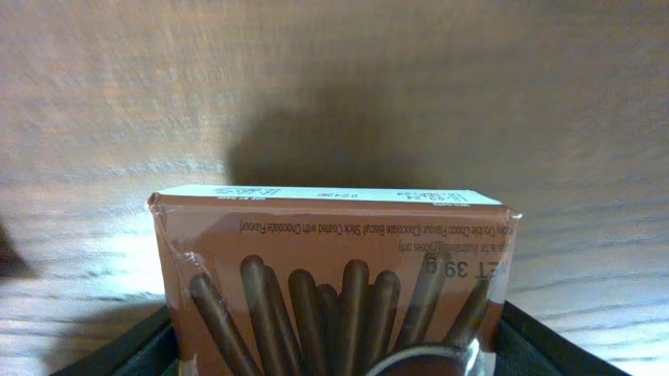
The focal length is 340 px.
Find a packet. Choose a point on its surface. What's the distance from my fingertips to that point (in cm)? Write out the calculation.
Where the fingertips would meet: pixel (330, 311), depth ≈ 9.5 cm
Packet: pixel (332, 281), depth ≈ 6.9 cm
Forward = object depth - fingertip depth = 6.9 - 9.5 = -2.6 cm
Right of the fingertips ≈ 0.0 cm
Down from the fingertips ≈ -1.6 cm
Straight-line distance = √(forward² + right² + down²) = √((-2.6)² + 0.0² + (-1.6)²) = 3.1 cm
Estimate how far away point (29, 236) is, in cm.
10.7
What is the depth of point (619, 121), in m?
0.097
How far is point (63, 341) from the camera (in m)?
0.113
